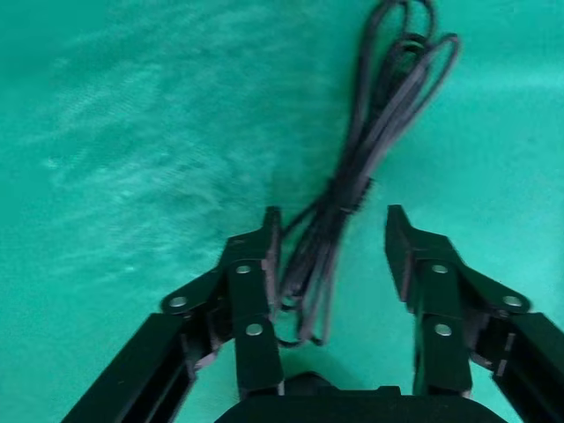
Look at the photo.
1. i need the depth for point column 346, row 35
Around 153 mm.
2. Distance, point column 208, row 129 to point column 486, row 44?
Around 120 mm.
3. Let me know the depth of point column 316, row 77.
Around 158 mm.
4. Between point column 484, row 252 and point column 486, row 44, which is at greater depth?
Point column 484, row 252.
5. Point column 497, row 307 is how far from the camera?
Around 101 mm.
